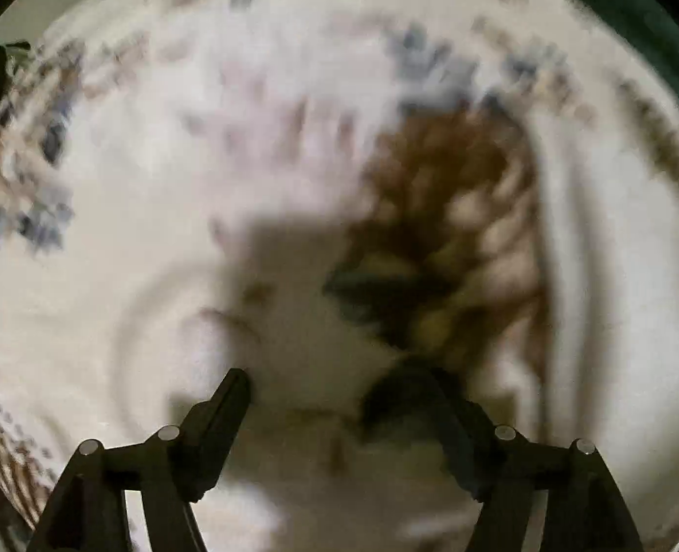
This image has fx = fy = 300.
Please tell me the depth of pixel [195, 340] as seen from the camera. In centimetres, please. 9.3 centimeters
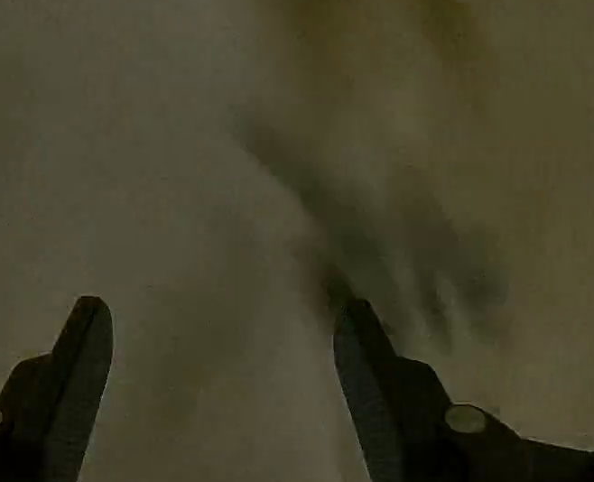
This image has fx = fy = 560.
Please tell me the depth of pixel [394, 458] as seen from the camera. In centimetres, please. 8.5 centimeters
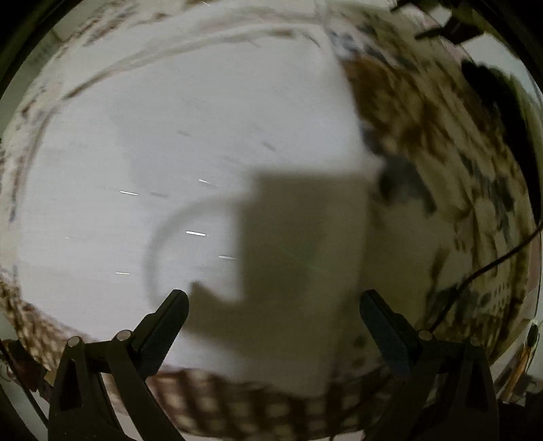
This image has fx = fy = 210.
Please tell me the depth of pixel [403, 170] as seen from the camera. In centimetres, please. 11.9 centimeters
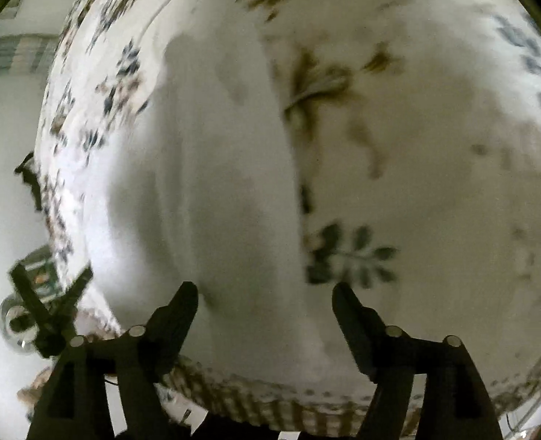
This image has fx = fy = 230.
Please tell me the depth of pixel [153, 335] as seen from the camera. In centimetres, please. 6.3 centimeters
